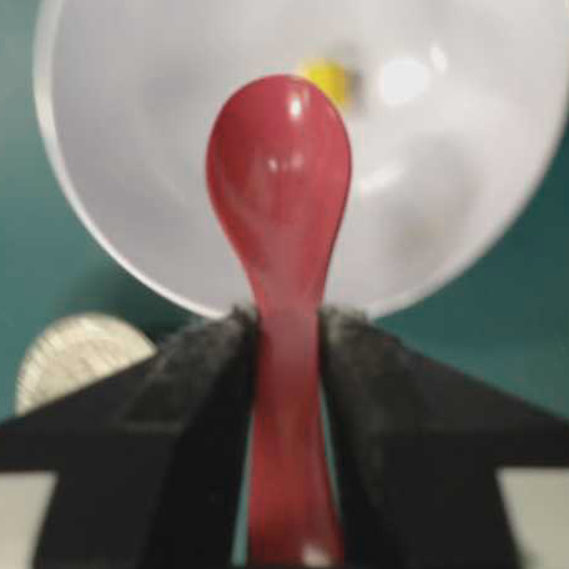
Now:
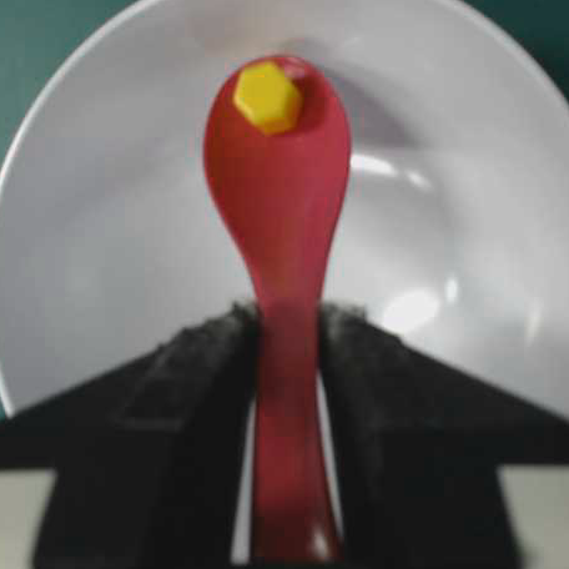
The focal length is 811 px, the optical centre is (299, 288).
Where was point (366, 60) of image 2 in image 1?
out of view
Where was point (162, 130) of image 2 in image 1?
out of view
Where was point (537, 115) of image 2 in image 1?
out of view
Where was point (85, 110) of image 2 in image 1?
out of view
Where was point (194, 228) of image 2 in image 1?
[237, 2]
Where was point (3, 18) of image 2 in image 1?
out of view
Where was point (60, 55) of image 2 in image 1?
out of view
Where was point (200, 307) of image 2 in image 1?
[238, 75]
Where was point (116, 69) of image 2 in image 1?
out of view
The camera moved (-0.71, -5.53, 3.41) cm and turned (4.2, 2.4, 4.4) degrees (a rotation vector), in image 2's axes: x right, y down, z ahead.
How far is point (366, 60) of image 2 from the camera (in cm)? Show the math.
Match in image 1: out of view, so can't triangulate
Depth by eye ≈ 21.3 cm
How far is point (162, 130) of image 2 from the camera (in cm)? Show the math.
Match in image 1: out of view, so can't triangulate
Depth by eye ≈ 22.5 cm
